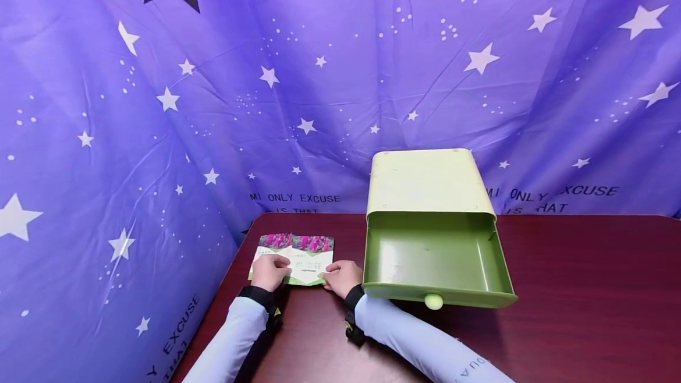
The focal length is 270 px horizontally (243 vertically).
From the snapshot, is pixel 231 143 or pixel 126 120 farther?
pixel 231 143

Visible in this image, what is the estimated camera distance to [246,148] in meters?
0.692

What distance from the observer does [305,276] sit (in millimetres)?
604

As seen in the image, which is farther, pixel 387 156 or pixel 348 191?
pixel 348 191

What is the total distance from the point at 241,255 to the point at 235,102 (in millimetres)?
415

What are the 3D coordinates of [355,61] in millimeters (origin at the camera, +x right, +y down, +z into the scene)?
(27, -262, 503)

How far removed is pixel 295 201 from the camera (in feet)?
2.585

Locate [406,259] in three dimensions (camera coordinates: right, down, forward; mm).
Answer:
(108, 124, 459)

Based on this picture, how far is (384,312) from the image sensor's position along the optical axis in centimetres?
43.5

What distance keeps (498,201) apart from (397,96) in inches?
15.43

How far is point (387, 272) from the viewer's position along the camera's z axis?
17.63 inches

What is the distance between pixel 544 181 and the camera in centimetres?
62.7

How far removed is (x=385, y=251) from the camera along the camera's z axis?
1.545 feet

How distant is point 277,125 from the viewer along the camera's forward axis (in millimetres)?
635

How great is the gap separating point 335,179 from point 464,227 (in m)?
0.328

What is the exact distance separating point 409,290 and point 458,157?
11.94 inches

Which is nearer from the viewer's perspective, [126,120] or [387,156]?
[126,120]

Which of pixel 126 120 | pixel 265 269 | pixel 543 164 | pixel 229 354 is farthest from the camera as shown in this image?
pixel 543 164

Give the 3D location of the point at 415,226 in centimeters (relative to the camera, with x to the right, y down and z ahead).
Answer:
(13.6, 7.1, 50.7)

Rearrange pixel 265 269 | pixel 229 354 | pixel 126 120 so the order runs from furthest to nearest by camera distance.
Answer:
pixel 265 269
pixel 229 354
pixel 126 120

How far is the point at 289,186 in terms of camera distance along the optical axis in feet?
2.472

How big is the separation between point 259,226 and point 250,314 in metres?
0.368

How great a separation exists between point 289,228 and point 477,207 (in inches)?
19.71
